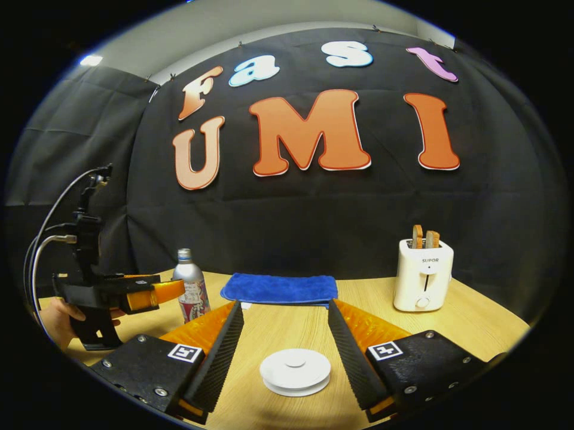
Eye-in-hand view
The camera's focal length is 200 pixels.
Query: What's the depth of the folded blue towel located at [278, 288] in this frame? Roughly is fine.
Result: 51 centimetres, roughly.
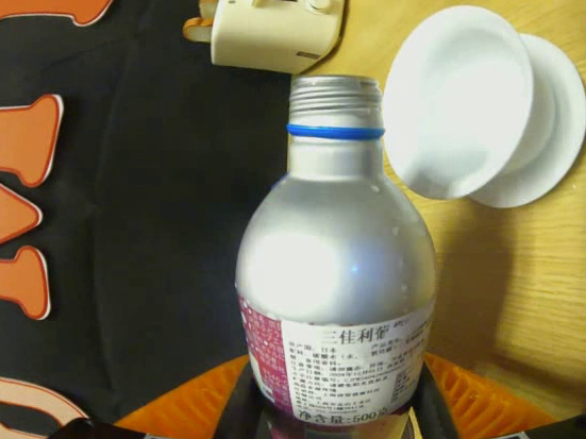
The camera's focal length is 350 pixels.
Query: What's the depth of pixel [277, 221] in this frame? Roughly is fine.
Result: 9 centimetres, roughly.
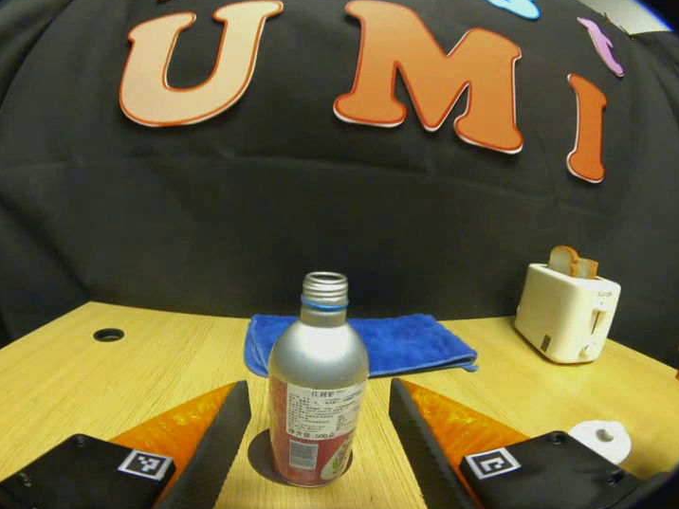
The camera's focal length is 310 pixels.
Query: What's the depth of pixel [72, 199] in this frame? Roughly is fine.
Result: 35 centimetres, roughly.
